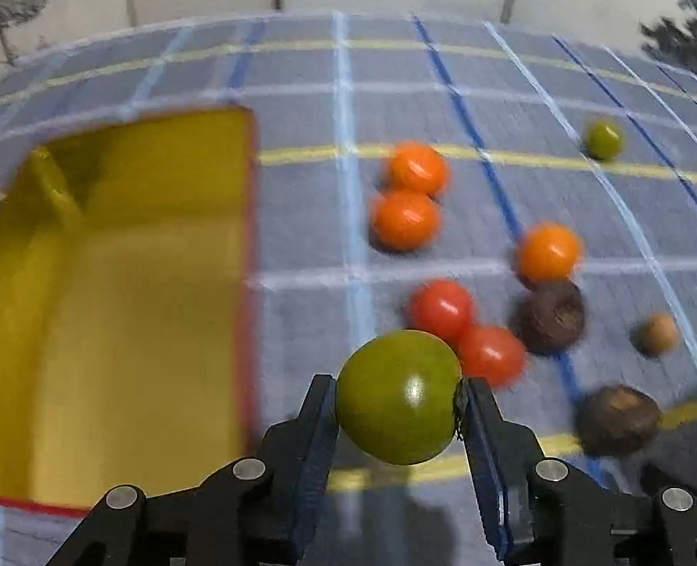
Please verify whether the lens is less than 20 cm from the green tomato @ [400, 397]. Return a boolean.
True
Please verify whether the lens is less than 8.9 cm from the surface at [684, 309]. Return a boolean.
False
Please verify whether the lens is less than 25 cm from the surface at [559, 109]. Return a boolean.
False
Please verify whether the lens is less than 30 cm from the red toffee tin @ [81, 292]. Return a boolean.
True
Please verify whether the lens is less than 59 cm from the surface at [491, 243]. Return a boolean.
True
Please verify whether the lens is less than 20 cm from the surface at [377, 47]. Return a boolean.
False
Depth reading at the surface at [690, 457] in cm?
I'd say 16.5 cm.
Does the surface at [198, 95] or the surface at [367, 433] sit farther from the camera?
The farther one is the surface at [198, 95].
